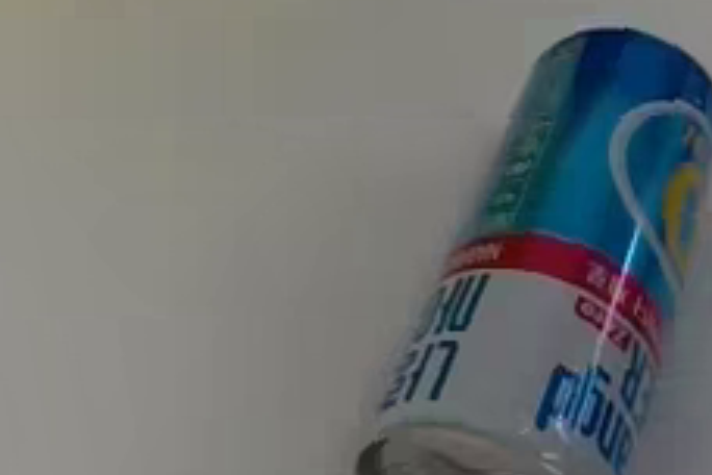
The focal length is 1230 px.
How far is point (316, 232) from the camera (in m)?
0.331
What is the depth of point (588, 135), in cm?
28.6
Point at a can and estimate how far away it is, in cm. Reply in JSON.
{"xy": [526, 401], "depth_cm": 23.3}
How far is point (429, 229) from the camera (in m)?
0.330
